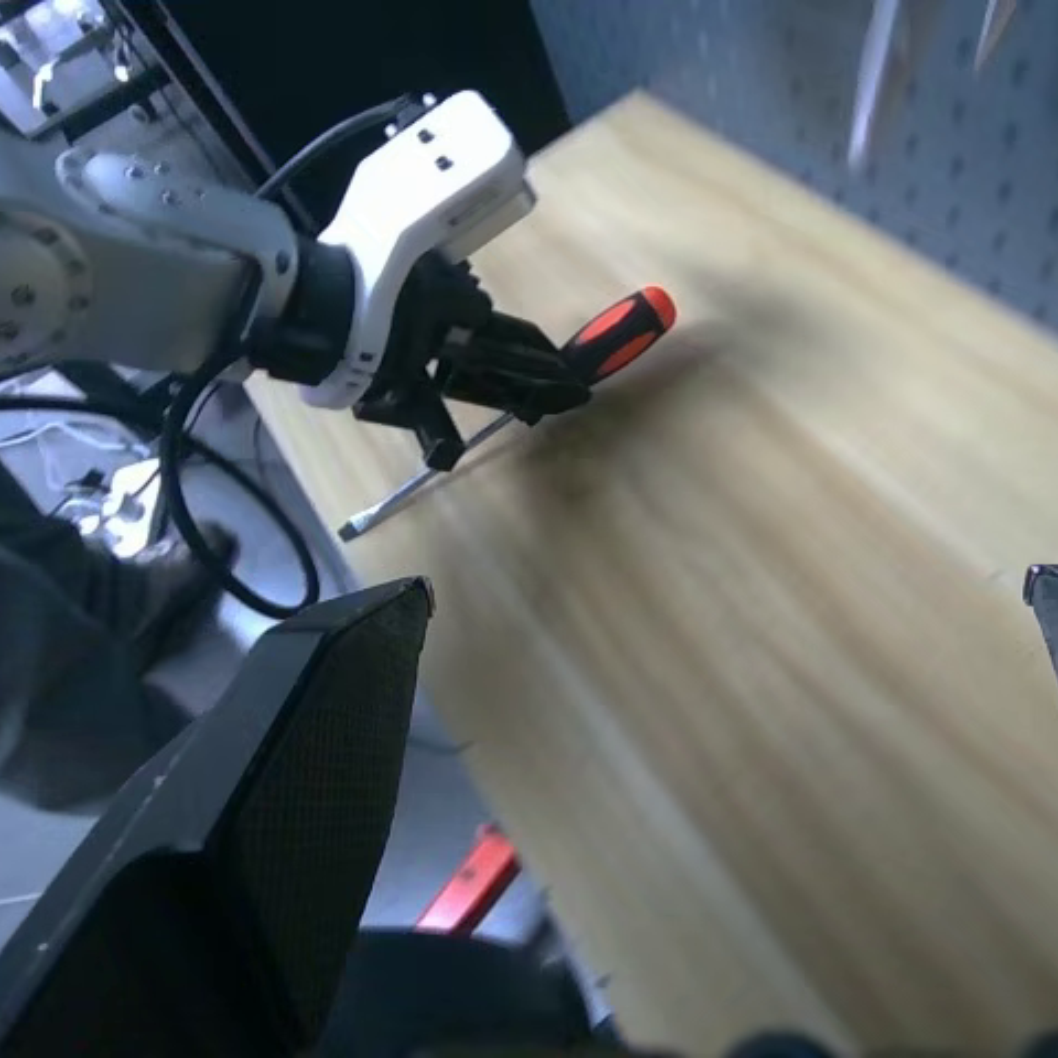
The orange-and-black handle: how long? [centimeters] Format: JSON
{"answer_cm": 5.4}
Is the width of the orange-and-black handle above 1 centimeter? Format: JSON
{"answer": true}
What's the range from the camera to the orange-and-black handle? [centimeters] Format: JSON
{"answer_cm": 37.7}
